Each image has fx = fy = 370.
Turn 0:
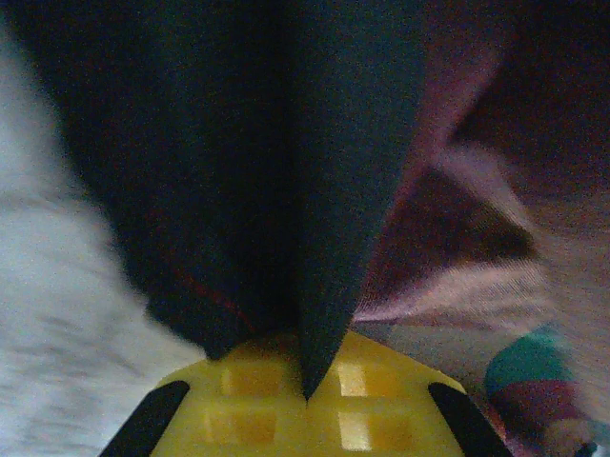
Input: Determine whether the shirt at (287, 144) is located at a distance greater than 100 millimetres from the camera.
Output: No.
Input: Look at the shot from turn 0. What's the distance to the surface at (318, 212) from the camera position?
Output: 65 millimetres.
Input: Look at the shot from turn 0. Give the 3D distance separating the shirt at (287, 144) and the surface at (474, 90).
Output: 32 millimetres.
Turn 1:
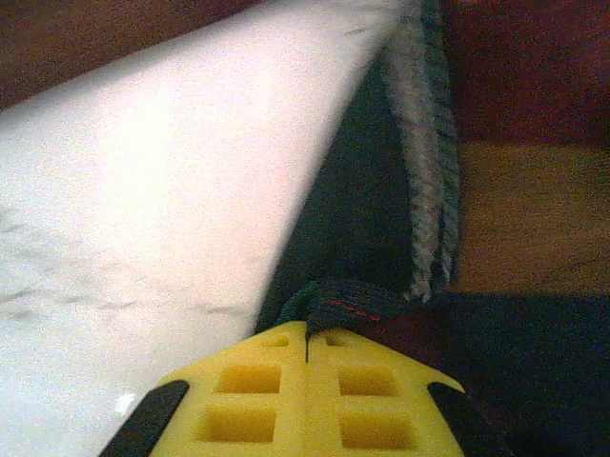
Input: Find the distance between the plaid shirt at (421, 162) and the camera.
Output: 90 millimetres.
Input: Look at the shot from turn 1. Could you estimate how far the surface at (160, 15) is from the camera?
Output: 81 millimetres.
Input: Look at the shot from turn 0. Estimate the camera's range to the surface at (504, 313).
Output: 101 millimetres.
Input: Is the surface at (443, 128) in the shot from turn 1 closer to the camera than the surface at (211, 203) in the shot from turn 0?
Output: No.
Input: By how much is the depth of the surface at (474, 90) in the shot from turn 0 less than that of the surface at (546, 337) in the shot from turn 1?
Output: 37 millimetres.
